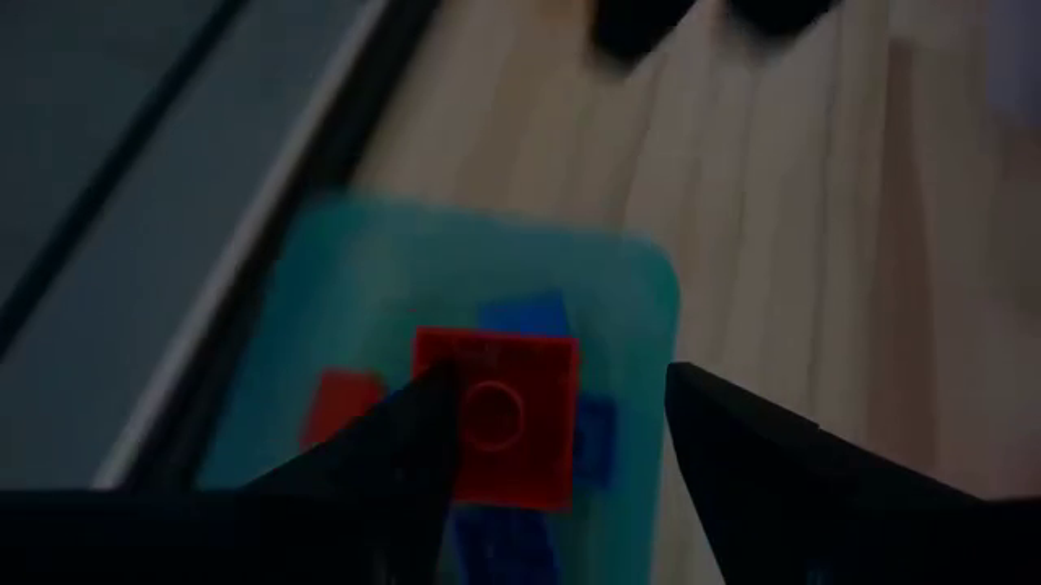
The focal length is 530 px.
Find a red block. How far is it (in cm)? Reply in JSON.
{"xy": [518, 368], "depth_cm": 10.5}
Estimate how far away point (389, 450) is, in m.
0.067
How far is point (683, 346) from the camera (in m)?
0.222
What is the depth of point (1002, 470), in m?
0.202
